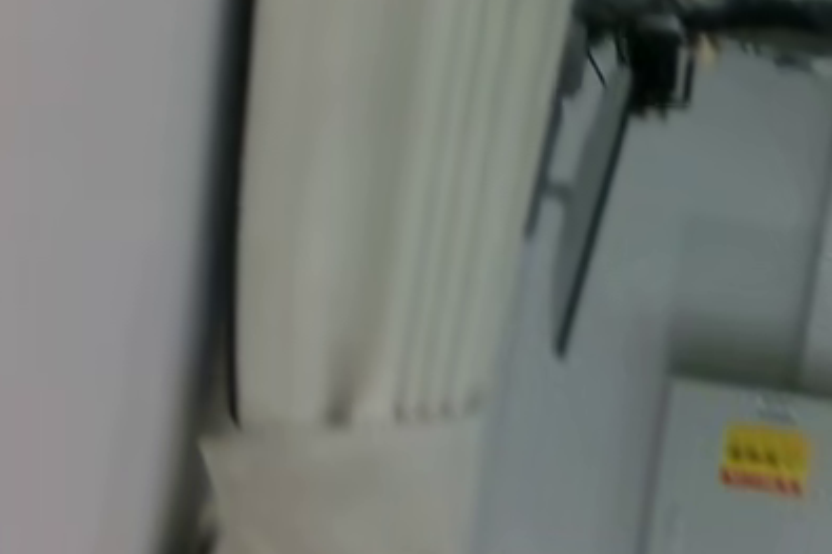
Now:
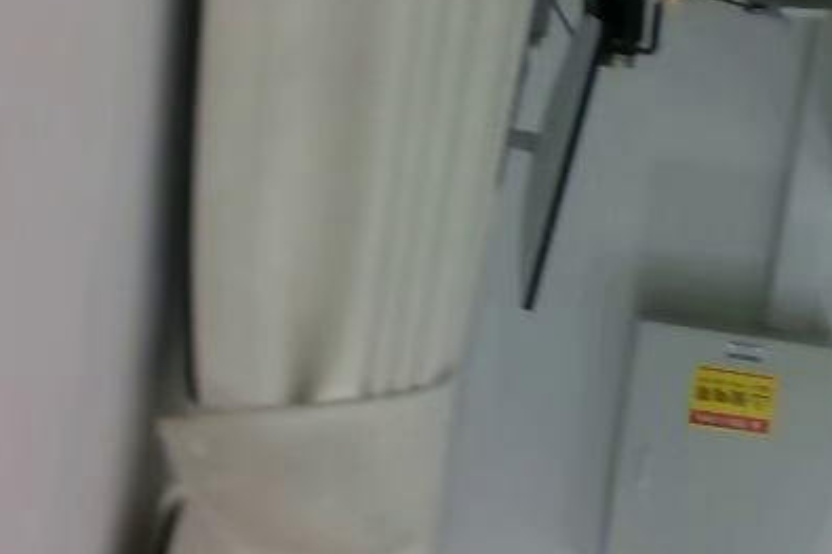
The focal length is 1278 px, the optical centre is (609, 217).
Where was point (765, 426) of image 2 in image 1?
[798, 488]
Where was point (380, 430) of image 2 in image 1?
[412, 452]
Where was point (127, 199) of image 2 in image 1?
[173, 219]
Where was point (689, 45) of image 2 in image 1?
[721, 101]
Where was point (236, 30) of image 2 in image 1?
[281, 59]
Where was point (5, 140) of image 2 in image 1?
[61, 153]
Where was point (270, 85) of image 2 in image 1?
[312, 111]
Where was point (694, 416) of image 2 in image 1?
[725, 475]
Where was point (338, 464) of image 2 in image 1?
[371, 484]
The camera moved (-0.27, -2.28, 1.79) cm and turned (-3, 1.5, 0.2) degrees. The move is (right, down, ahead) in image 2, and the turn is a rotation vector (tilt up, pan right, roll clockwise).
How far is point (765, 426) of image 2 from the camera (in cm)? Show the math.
In image 1: (798, 488)
Lens distortion: small
Without the rotation = (798, 488) rotated by (3, -1.5, -0.2) degrees = (763, 417)
Disparity in y = 417 - 426 = -9 px, too small to triangulate
Depth ≈ 297.2 cm
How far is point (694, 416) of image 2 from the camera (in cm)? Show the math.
In image 1: (725, 475)
Lens distortion: small
Without the rotation = (725, 475) rotated by (3, -1.5, -0.2) degrees = (691, 405)
Disparity in y = 405 - 416 = -11 px
Pixels from centre = 405 - 217 = 188 px
Depth = (focal length * move down - pixels from centre * move ahead) / disparity = (1278 * (-2.28) - 188 * 1.79) / (-11) = (-2913.84 - 336.52) / (-11) = -3250.36 / (-11) = 295.5 cm
